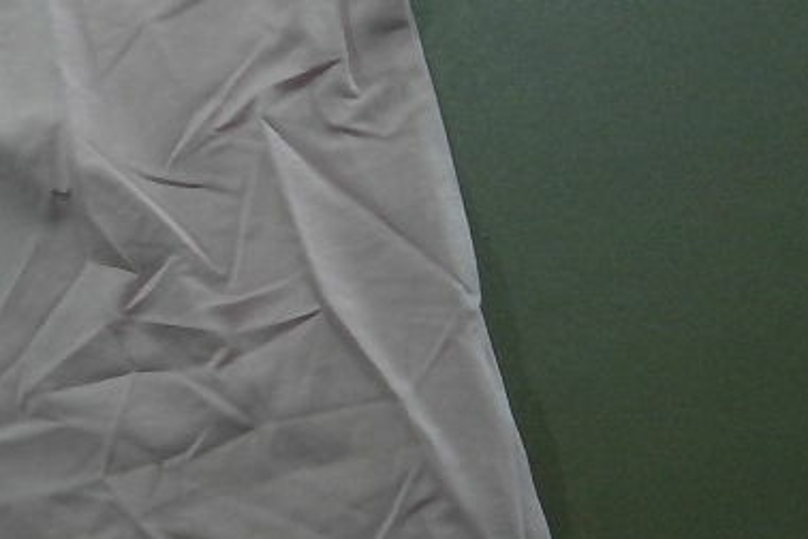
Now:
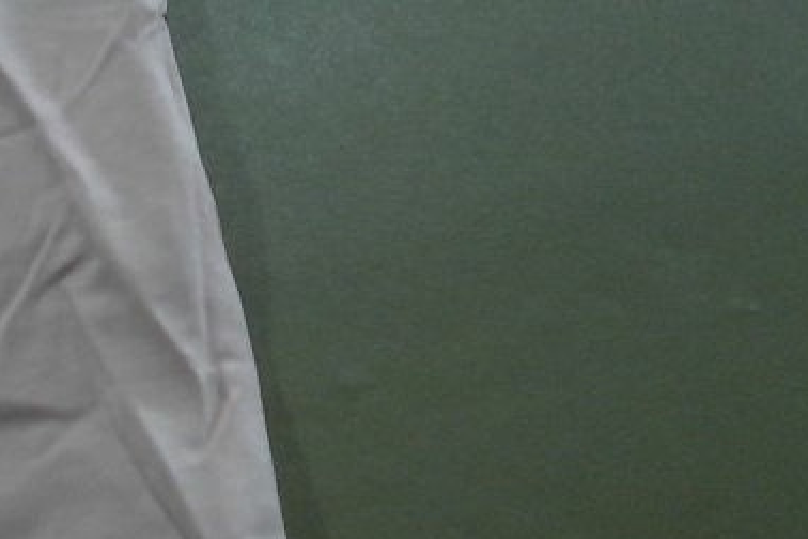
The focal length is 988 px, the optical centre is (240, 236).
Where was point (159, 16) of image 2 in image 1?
[478, 313]
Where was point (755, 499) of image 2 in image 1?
out of view
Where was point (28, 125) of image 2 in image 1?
[389, 398]
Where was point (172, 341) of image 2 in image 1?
out of view
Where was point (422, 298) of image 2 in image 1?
[683, 528]
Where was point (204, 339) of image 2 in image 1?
out of view
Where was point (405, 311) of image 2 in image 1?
[671, 537]
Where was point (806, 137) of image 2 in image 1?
out of view
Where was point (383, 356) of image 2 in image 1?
out of view
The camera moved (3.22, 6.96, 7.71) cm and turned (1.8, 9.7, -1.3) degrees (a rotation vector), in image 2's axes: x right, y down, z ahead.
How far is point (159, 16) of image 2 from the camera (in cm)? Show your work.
In image 1: (478, 313)
Lens distortion: small
With the camera's turn undone = (478, 313) rotated by (-1.8, -9.7, 1.3) degrees = (305, 345)
Parallax in y = 345 - 16 = 329 px
Pixels from centre = 345 - 236 = 109 px
Depth = (focal length · move down - pixels from centre · move ahead) / parallax = (988 · 6.96 - 109 · 7.71) / 329 = (6876.48 - 840.39) / 329 = 6036.09 / 329 = 18.3 cm
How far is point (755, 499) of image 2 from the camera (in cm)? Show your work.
In image 1: out of view, so can't triangulate
Depth by eye ≈ 16.7 cm
